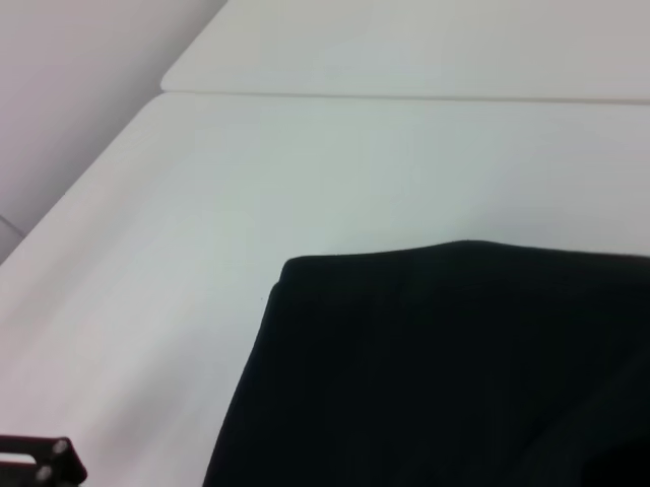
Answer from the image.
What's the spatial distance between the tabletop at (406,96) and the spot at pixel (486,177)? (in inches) 5 inches.
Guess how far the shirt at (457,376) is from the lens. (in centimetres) 29 centimetres.
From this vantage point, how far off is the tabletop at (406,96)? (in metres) 0.46 metres.
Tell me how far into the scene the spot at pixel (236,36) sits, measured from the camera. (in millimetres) 699 millimetres.
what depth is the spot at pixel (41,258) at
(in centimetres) 60 centimetres.
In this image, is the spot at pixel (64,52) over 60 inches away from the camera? No.
